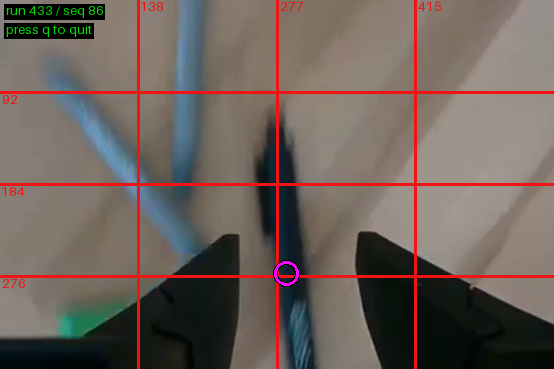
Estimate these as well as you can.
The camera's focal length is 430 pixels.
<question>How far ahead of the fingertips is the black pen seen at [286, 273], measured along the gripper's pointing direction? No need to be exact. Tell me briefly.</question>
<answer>2cm along the approach axis.</answer>
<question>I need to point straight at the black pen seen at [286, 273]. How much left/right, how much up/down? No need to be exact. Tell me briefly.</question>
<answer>You'd go 0cm to the left and 2cm down.</answer>
